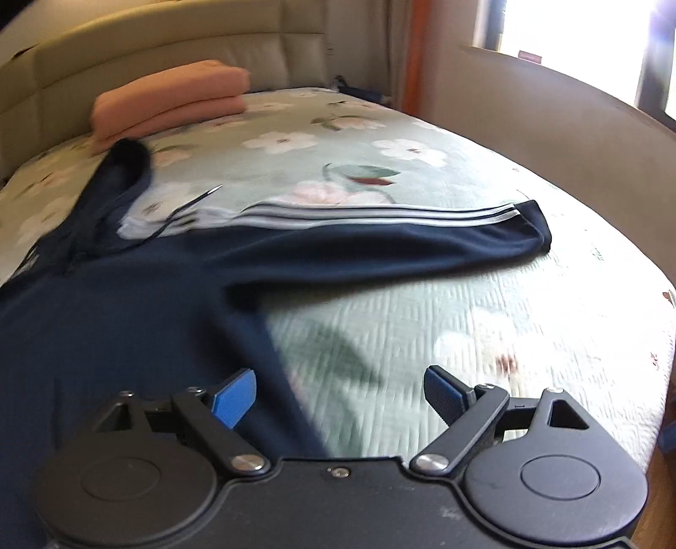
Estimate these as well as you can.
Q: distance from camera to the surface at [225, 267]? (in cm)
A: The camera is 34 centimetres from the surface at [225, 267].
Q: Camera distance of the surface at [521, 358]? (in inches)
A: About 12 inches from the camera.
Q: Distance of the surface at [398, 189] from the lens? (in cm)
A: About 58 centimetres from the camera.
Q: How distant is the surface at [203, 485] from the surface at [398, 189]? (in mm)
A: Close to 601 millimetres.
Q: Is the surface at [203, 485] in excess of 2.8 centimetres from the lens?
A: yes
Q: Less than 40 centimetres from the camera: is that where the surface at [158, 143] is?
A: no
